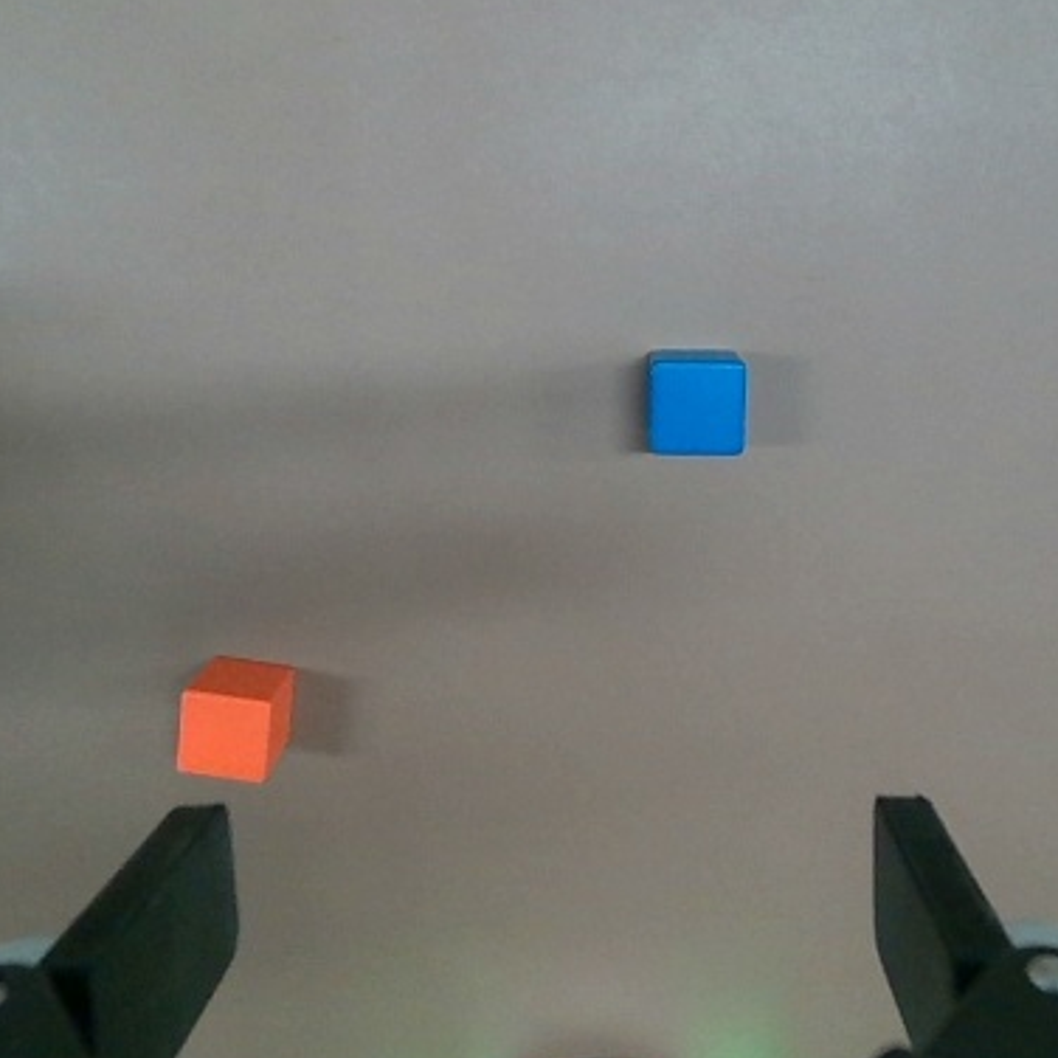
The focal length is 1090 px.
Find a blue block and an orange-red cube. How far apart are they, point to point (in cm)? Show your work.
Blue block: at (696, 386), depth ≈ 56.4 cm
Orange-red cube: at (240, 699), depth ≈ 60.1 cm
Gap in the image plane ≈ 30.3 cm
Depth gap = 60.1 − 56.4 = 3.7 cm
Straight-line distance = √(gap in the image plane² + depth gap²) = √(30.3² + 3.7²) = 30.5 cm
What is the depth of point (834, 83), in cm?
58.2
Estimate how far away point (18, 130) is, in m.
0.586
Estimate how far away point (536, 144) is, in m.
0.589
